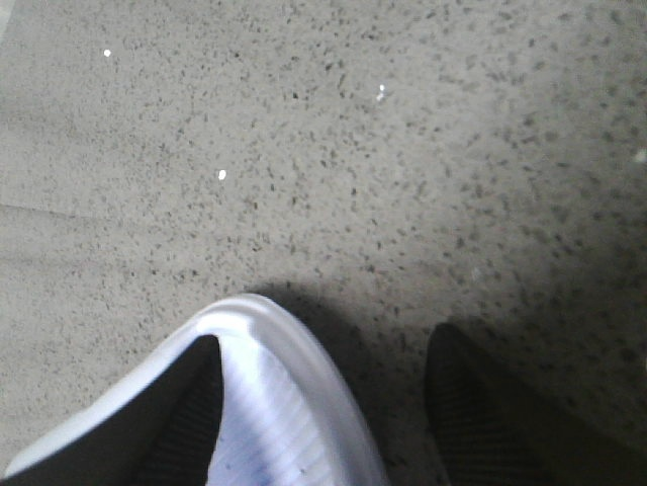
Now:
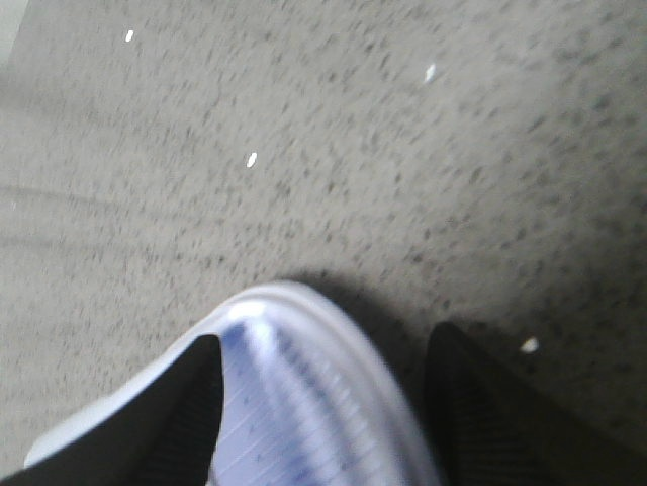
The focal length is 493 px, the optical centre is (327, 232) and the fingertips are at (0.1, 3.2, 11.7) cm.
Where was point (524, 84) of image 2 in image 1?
[462, 104]
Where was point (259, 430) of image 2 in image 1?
[228, 439]
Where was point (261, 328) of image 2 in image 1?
[230, 340]
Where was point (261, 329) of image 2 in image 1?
[230, 341]
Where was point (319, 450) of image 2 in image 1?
[281, 457]
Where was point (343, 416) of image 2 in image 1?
[299, 424]
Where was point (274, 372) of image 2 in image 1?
[241, 381]
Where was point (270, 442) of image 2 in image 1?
[238, 451]
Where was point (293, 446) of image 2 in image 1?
[258, 453]
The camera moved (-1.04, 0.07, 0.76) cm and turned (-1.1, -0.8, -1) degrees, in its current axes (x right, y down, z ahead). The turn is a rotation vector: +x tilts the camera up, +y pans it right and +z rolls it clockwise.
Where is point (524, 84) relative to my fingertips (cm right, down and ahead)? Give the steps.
In image 1: (462, 104)
Lens distortion: small
With the camera's turn undone = (462, 104) rotated by (1.1, 0.8, 1) degrees = (472, 96)
Parallax in x = 472 - 524 = -52 px
Pixels from centre = 472 - 327 = 145 px
Depth = (focal length * move right - pixels from centre * move ahead) / parallax = (493 * (-1.04) - 145 * 0.76) / (-52) = (-512.72 - 110.2) / (-52) = -622.92 / (-52) = 12.0 cm
Right of the camera = (x - centre x) * depth / focal length = (524 - 327) * 12.0 / 493 = 4.8 cm
Down from the camera = (y - centre y) * depth / focal length = (84 - 232) * 12.0 / 493 = -3.6 cm
Offset = (right, down, depth) - fingertips = (4.8, -3.6, 12.0) - (0.1, 3.2, 11.7) = (4.7, -6.8, 0.3) cm
If I closed now, would that point be between the fingertips? no
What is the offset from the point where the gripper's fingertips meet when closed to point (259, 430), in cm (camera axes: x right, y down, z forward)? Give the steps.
In image 1: (228, 439)
Lens distortion: small
With the camera's turn undone = (228, 439) rotated by (1.1, 0.8, 1) degrees = (232, 426)
Parallax in x = 232 - 259 = -27 px
Pixels from centre = 232 - 327 = -95 px
Depth = (focal length * move right - pixels from centre * move ahead) / parallax = (493 * (-1.04) - (-95) * 0.76) / (-27) = (-512.72 - (-72.2)) / (-27) = -440.52 / (-27) = 16.3 cm
Right of the camera = (x - centre x) * depth / focal length = (259 - 327) * 16.3 / 493 = -2.2 cm
Down from the camera = (y - centre y) * depth / focal length = (430 - 232) * 16.3 / 493 = 6.5 cm
Offset = (right, down, depth) - fingertips = (-2.2, 6.5, 16.3) - (0.1, 3.2, 11.7) = (-2.3, 3.3, 4.6) cm
If I closed now, would that point be between the fingertips? no
